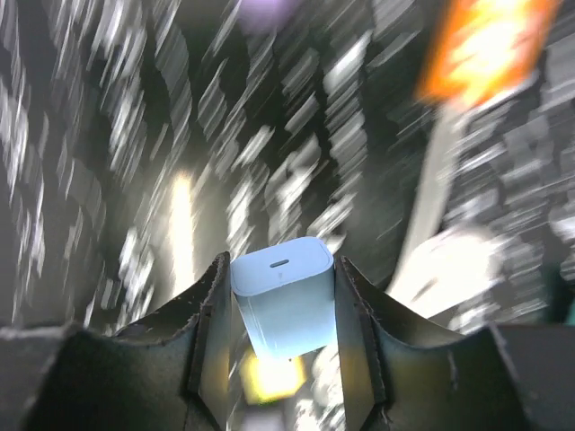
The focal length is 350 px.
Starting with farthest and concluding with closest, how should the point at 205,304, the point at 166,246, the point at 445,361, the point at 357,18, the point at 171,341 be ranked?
the point at 166,246, the point at 357,18, the point at 205,304, the point at 171,341, the point at 445,361

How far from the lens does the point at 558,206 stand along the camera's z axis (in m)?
0.290

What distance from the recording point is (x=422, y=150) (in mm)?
287

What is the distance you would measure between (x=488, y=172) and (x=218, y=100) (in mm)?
230

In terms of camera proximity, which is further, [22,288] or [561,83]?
[22,288]

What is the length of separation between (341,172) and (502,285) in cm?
17.2

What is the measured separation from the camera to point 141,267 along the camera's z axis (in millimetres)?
317

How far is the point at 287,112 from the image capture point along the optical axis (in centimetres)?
28.7

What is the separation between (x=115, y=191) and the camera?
1.002 feet

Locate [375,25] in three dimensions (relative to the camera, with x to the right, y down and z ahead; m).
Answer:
(0.066, -0.151, 0.272)

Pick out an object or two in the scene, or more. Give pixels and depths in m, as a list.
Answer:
- white plug (287, 314): 0.138 m

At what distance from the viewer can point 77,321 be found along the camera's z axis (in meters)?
0.330

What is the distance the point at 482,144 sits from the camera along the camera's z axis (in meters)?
0.284

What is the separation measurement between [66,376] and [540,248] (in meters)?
0.352

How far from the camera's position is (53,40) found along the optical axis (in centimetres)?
28.5

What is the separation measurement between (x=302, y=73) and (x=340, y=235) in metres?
0.137

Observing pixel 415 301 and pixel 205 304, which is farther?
pixel 415 301

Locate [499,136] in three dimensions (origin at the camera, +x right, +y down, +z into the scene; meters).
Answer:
(0.169, -0.067, 0.282)
